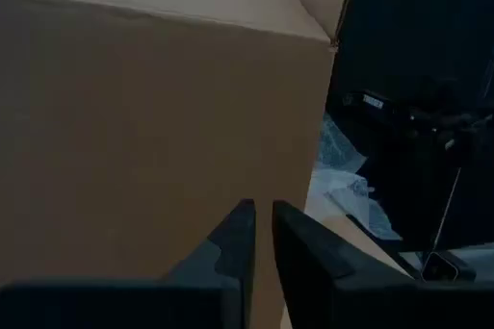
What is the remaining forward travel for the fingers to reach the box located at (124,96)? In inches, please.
That'd be 2.7 inches.

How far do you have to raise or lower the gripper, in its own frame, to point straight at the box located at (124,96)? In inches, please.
Move the gripper 1.2 inches up.

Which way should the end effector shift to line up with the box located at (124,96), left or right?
Left, I think.

